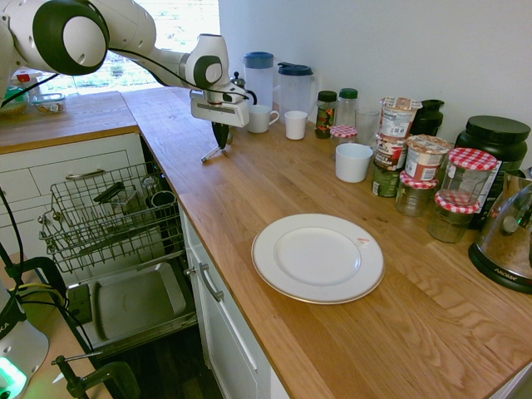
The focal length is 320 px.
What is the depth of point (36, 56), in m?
0.467
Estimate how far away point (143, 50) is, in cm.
63.5
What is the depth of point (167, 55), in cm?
83.5
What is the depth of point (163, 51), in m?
0.837
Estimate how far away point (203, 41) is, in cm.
83.6
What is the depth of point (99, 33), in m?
0.485
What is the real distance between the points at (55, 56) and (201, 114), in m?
0.581
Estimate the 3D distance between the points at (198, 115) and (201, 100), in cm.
5.8
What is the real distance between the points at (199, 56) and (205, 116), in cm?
23.5
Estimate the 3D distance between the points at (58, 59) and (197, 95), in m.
0.560
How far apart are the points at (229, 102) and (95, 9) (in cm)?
45.2
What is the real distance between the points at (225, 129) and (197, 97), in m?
0.128
